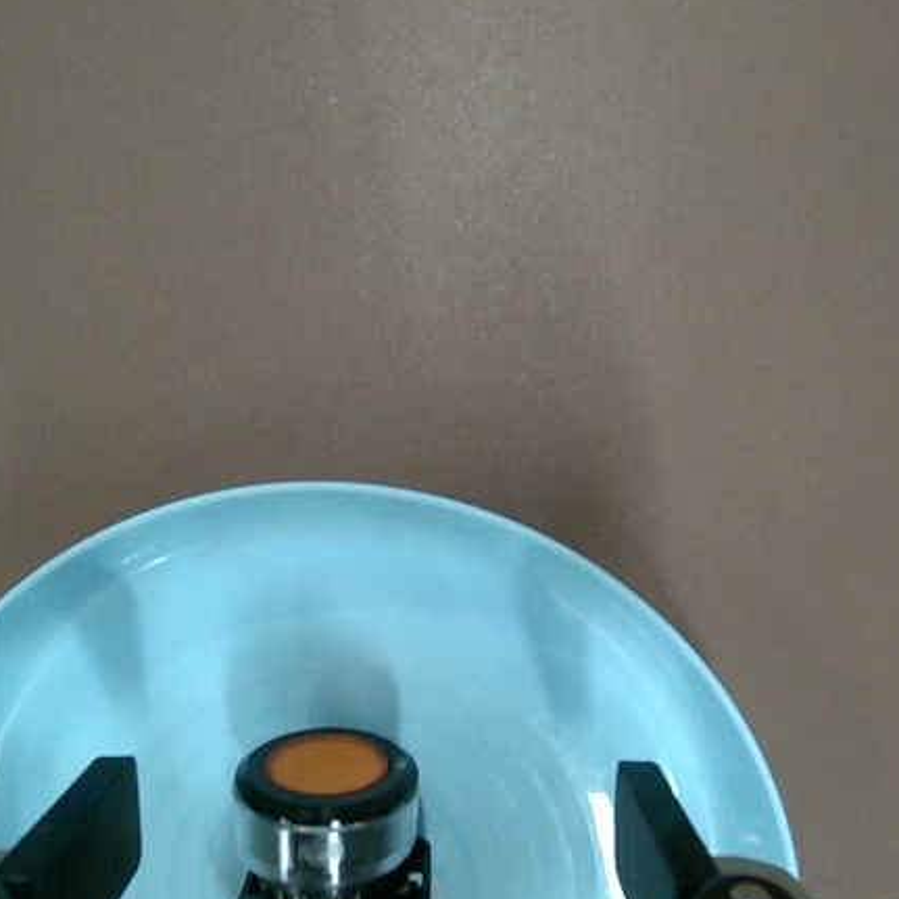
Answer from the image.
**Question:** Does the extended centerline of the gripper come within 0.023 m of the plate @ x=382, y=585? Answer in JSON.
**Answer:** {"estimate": false}

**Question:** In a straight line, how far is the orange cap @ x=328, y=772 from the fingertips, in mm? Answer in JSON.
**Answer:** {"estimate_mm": 18}

